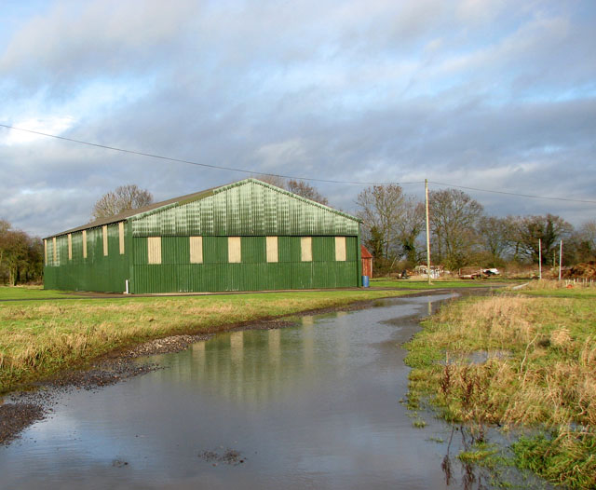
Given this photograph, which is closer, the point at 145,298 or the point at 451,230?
the point at 145,298

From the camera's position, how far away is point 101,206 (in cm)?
7869

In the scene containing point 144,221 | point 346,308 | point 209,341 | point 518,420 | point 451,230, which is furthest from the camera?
point 451,230

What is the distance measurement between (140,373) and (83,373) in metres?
1.36

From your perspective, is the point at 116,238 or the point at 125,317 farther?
the point at 116,238

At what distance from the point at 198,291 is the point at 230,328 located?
2085cm

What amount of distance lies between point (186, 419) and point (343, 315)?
1682 cm

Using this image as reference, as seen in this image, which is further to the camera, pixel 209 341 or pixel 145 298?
pixel 145 298

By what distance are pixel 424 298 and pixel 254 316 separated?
14.8 meters

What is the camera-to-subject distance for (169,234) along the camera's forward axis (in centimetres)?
4050

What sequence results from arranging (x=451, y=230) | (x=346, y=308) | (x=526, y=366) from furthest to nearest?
1. (x=451, y=230)
2. (x=346, y=308)
3. (x=526, y=366)

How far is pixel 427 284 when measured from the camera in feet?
173

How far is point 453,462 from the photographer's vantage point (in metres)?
7.00

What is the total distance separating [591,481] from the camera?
612cm

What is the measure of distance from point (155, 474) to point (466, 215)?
225 feet

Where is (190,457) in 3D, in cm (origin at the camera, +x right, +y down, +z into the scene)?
(-139, 274, 724)

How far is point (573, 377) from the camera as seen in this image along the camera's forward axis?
31.5 feet

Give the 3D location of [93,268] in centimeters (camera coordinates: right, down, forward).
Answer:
(-1690, 196, 4641)

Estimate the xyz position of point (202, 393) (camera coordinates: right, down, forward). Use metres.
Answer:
(-1.81, 2.81, 10.62)

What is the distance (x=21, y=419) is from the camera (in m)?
9.09

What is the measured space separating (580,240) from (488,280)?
1977cm

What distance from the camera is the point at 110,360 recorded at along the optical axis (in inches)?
558

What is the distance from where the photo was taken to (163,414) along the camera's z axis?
30.5 ft
